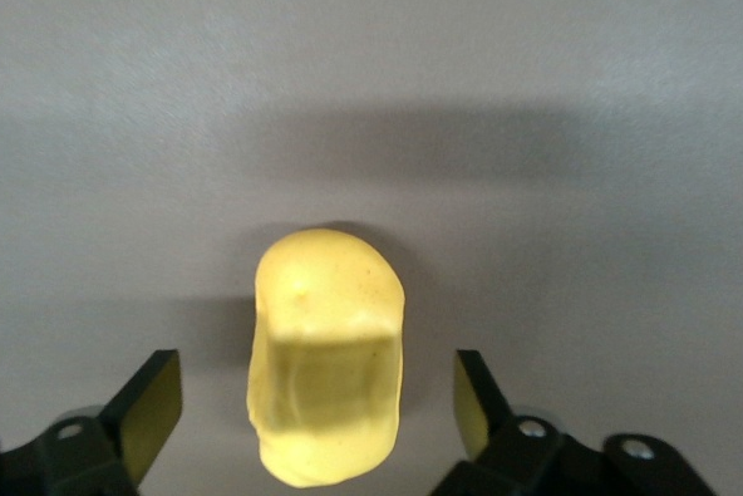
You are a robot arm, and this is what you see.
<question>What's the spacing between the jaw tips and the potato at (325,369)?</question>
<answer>Approximately 0.8 cm.</answer>
